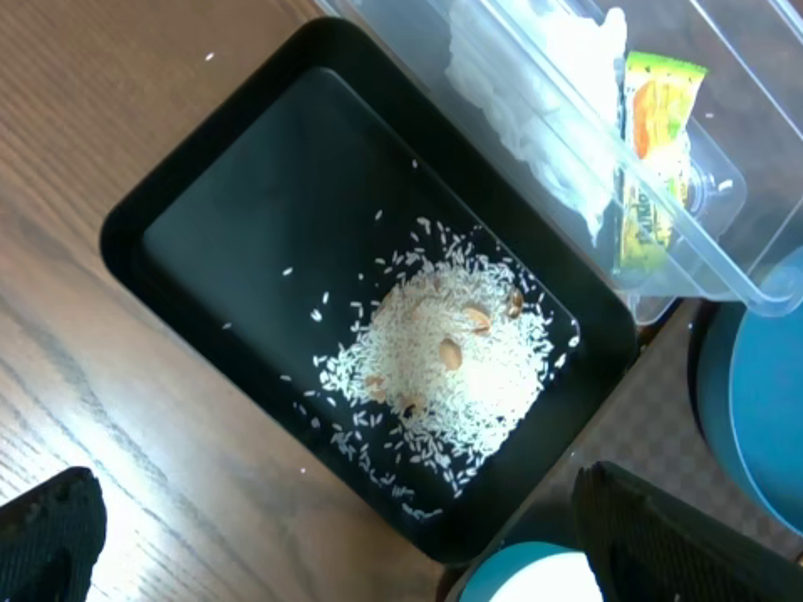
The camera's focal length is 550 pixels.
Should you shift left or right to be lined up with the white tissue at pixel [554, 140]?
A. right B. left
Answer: A.
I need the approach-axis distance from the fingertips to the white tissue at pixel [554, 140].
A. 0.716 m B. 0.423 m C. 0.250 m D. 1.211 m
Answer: C.
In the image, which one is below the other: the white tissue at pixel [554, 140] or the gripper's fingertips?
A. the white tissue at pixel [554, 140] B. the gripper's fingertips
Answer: B.
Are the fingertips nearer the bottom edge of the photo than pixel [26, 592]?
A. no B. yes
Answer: A.
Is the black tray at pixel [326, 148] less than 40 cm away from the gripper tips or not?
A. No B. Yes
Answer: B.
